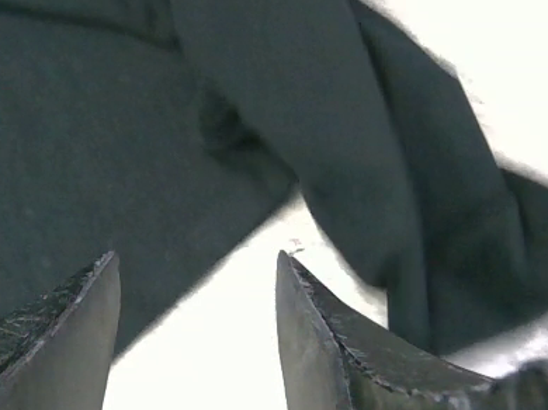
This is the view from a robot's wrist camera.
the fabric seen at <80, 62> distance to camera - 27.4cm
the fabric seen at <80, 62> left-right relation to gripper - left
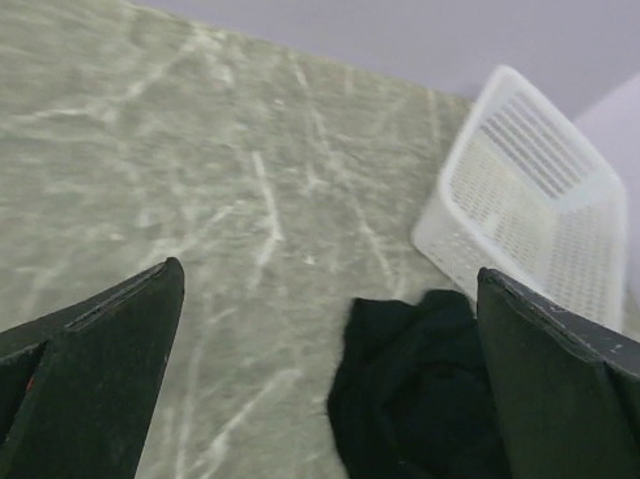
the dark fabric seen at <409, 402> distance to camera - 41.8cm
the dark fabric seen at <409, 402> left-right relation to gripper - right
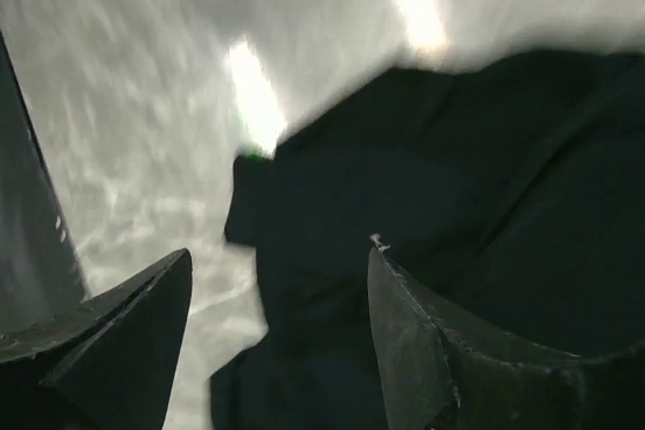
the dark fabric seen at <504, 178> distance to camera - 25.4cm
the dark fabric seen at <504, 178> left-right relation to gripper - right
